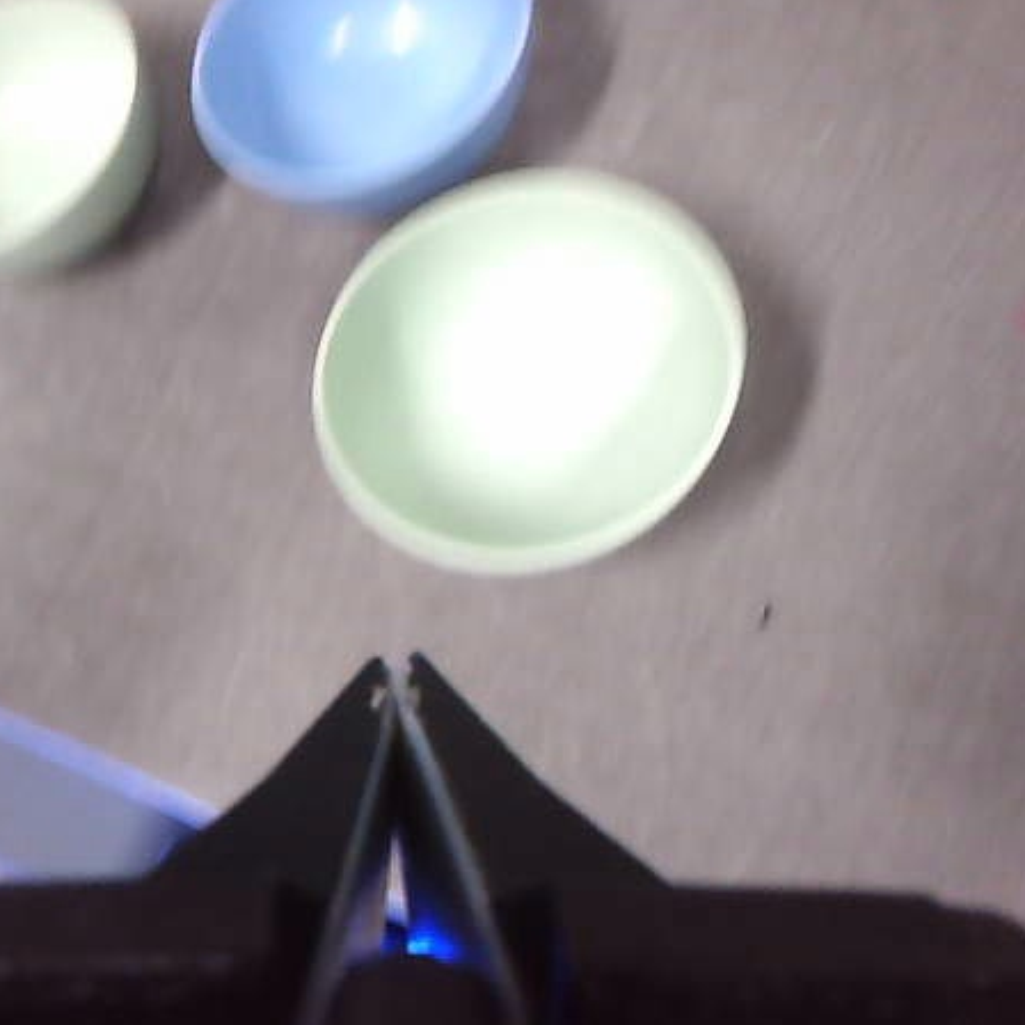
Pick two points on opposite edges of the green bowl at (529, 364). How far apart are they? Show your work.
Physical size: about 14.1 cm
Edge pixels: (314, 371), (744, 371)
Size in pixels = 744 - 314 = 430 px
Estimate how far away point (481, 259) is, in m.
0.37
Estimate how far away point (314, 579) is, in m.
0.38
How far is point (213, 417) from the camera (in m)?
0.42
